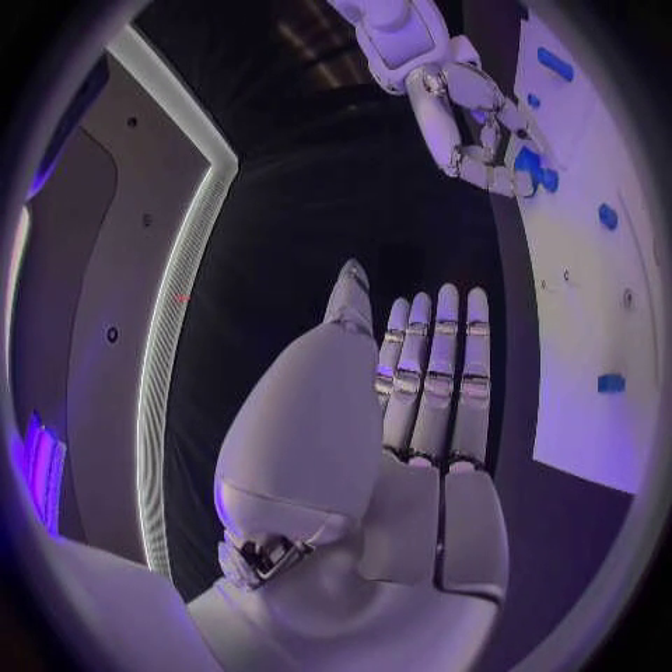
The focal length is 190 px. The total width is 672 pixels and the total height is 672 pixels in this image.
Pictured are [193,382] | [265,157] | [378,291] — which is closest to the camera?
[378,291]

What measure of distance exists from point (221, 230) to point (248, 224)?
0.343 meters

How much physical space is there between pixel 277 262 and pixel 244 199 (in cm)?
74.2

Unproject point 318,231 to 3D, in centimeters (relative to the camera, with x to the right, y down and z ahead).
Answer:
(-9.7, -38.5, 82.4)

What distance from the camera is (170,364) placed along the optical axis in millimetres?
1058

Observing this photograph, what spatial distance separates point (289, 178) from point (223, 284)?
677 millimetres

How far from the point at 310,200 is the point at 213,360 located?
85.3cm

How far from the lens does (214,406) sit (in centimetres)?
79.8

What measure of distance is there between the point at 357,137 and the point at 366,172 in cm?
32.8

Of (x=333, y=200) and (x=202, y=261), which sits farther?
(x=202, y=261)

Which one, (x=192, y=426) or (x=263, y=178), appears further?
(x=263, y=178)

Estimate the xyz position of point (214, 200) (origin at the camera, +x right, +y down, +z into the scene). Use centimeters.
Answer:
(-106.1, -91.8, 125.2)

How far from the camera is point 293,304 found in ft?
2.530

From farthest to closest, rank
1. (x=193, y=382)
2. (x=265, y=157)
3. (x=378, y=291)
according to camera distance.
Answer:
(x=265, y=157) → (x=193, y=382) → (x=378, y=291)

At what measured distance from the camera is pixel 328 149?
3.231 ft

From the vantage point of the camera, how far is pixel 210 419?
0.792m

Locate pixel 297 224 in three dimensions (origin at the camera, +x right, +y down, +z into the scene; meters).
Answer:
(-0.213, -0.450, 0.885)

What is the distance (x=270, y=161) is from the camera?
3.938 ft

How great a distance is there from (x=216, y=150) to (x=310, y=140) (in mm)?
883

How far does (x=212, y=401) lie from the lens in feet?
2.672

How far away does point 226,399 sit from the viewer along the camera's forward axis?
0.784 metres

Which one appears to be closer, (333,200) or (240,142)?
(333,200)

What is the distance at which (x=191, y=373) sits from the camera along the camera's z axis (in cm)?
92.9
